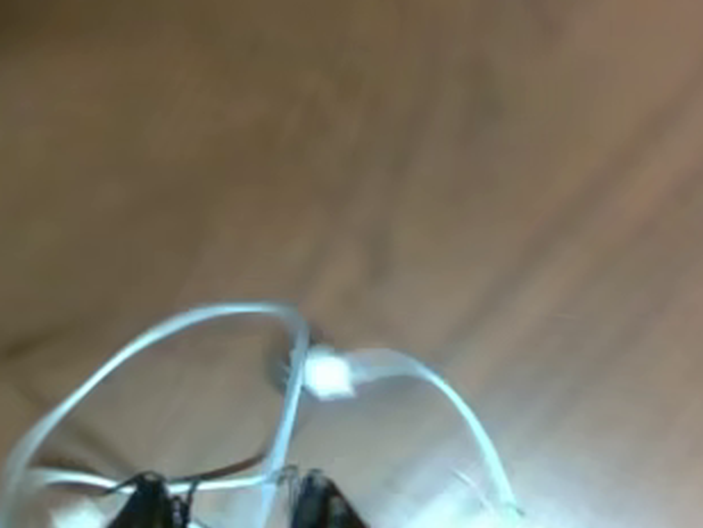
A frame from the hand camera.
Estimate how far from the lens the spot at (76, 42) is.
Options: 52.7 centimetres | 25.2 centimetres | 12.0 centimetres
25.2 centimetres
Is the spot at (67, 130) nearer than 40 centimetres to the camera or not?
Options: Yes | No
Yes
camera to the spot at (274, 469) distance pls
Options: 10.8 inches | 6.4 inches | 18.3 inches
10.8 inches
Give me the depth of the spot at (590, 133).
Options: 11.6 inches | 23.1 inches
11.6 inches
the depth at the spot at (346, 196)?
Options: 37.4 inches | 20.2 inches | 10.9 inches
10.9 inches
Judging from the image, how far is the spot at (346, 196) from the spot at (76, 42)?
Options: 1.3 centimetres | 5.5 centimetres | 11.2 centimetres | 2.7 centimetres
11.2 centimetres
